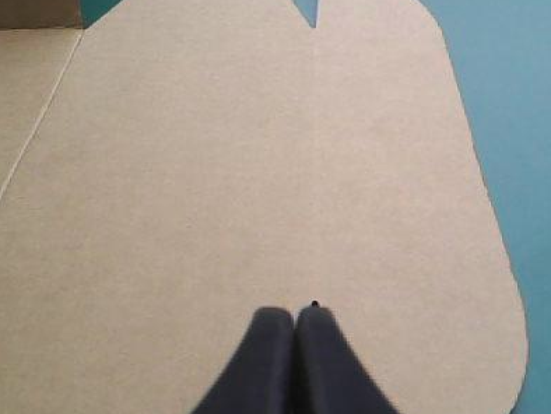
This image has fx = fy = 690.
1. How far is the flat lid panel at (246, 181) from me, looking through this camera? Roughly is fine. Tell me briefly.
About 41cm from the camera.
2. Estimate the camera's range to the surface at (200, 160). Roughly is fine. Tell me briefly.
42cm.
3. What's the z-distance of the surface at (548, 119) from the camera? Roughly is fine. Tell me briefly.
Roughly 45cm from the viewpoint.
